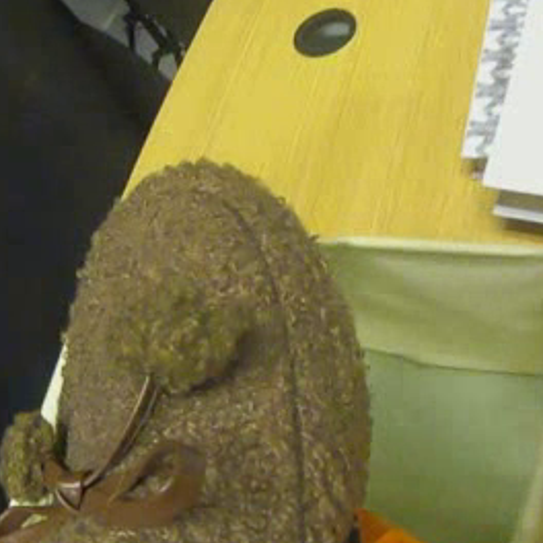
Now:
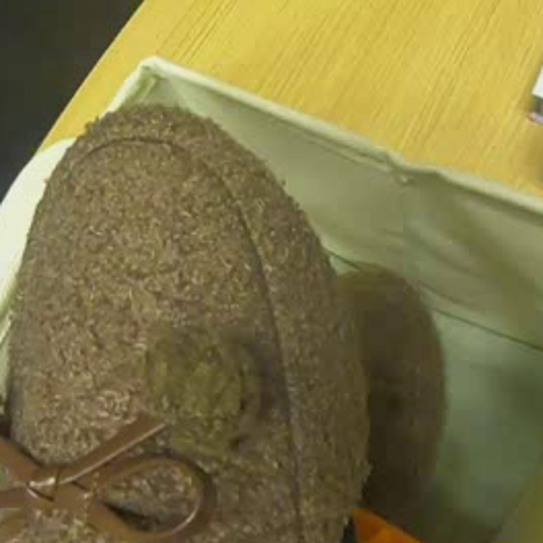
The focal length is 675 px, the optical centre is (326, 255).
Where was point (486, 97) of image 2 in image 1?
[432, 173]
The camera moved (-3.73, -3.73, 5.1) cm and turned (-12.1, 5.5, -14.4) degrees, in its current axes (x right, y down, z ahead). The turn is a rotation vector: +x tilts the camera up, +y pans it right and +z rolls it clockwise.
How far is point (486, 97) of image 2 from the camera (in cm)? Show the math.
In image 1: (432, 173)
Lens distortion: too large to triangulate
Depth by eye ≈ 37.5 cm
